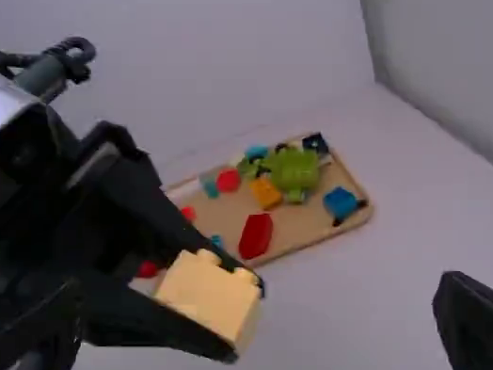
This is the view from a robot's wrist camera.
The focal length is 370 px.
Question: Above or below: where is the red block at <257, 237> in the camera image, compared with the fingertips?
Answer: In the camera image, the red block at <257, 237> is above the fingertips.

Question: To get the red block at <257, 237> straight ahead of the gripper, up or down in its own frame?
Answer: For pointing at the red block at <257, 237>, the required vertical shift in the gripper's own frame is down.

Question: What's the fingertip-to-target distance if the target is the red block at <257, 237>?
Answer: The fingertips are 38.9 cm from the red block at <257, 237>.

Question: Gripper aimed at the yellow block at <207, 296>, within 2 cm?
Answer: No.

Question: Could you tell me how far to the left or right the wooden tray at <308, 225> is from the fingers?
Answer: From here, 6.5 cm to the right.

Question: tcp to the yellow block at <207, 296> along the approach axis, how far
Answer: The yellow block at <207, 296> is 2.5 cm ahead.

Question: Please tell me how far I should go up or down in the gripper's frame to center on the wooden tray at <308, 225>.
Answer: For the arm to point straight at the wooden tray at <308, 225>, its up/down shift in the gripper frame is 22.5 cm down.

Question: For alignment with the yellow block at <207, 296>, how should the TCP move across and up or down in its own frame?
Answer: Aligning the claw with the yellow block at <207, 296> in the gripper's own frame takes 1.9 cm to the left and 2.7 cm down.

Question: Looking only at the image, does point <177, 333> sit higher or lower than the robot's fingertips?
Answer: In the image, point <177, 333> appears lower than the robot's fingertips.

